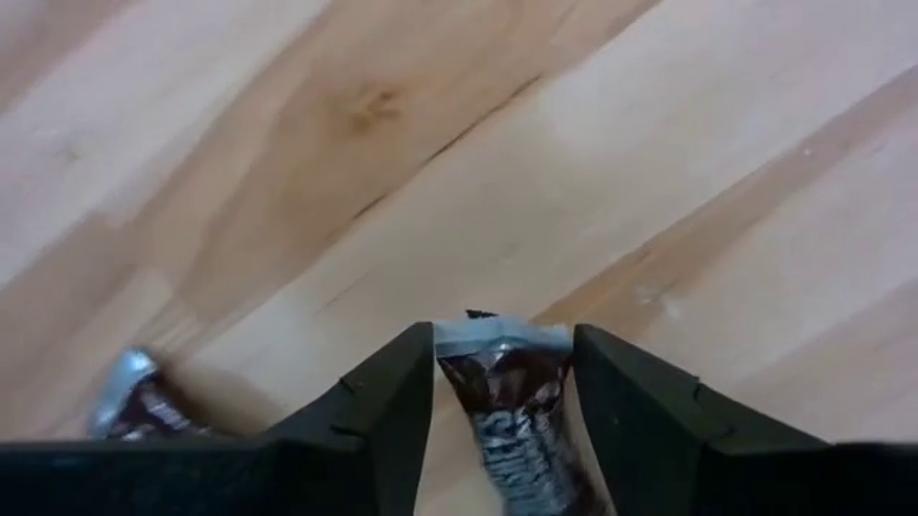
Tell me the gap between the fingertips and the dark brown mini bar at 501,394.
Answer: 1.2 centimeters.
